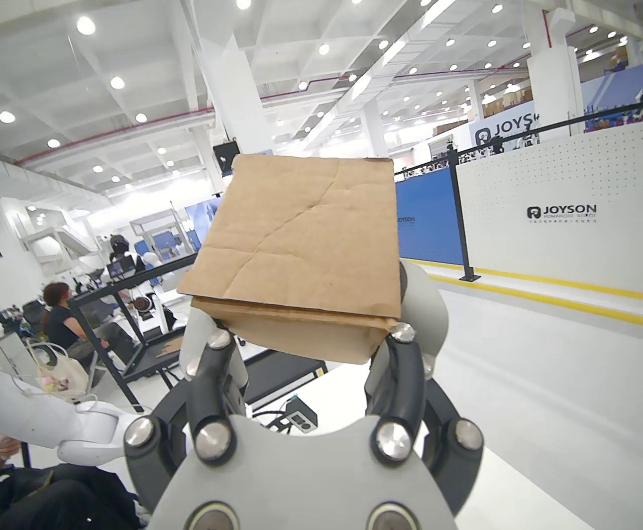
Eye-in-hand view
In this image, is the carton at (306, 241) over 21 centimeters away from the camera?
no
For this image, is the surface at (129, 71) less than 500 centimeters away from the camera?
yes
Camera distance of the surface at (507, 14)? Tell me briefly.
From the viewpoint of this photo, the surface at (507, 14) is 339 centimeters away.
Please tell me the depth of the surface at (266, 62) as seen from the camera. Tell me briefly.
The estimated depth of the surface at (266, 62) from the camera is 420 centimeters.
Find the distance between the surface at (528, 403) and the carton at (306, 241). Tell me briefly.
The distance from the surface at (528, 403) to the carton at (306, 241) is 133 centimeters.
